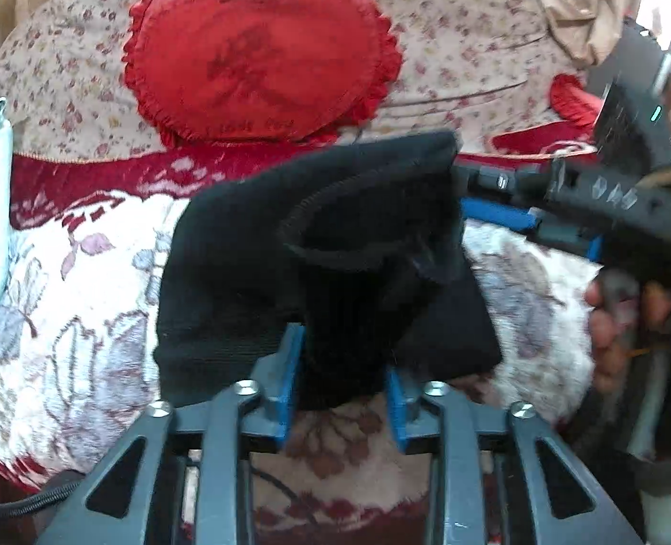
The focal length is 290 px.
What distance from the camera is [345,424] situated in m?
0.179

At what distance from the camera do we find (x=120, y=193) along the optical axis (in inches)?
10.58

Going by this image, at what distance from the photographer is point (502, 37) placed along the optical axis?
0.457m

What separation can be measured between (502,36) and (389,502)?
34.91 inches

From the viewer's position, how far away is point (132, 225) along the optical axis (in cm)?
23.6

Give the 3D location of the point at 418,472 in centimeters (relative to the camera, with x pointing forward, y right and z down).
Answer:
(17.8, 6.2, 15.2)

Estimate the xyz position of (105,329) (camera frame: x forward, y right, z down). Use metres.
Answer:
(0.175, -0.180, 0.046)

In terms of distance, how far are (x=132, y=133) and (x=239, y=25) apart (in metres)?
0.283

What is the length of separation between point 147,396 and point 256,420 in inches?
5.75

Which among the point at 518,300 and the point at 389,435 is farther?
the point at 518,300

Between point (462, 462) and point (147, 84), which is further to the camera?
point (147, 84)

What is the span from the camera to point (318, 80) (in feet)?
1.162

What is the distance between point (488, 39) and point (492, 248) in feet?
1.953

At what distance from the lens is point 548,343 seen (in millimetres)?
224

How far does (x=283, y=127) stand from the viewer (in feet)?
1.305

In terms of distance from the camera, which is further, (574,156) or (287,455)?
(574,156)

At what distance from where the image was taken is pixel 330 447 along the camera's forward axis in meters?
0.172
